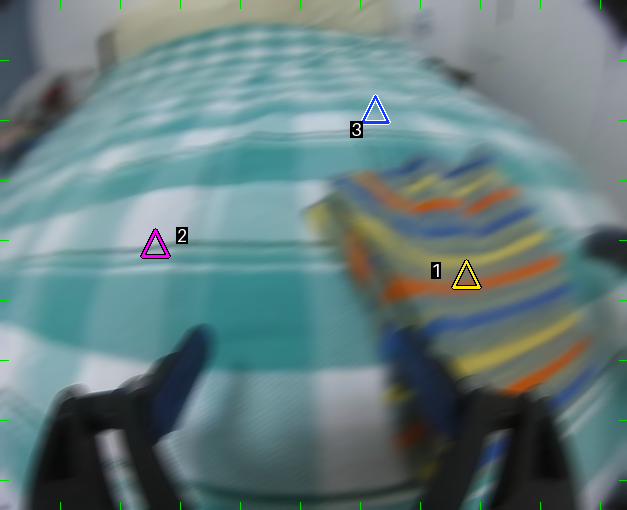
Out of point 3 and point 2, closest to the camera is point 2.
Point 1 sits 0.169 m from the camera.
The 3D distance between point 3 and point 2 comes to 0.375 m.
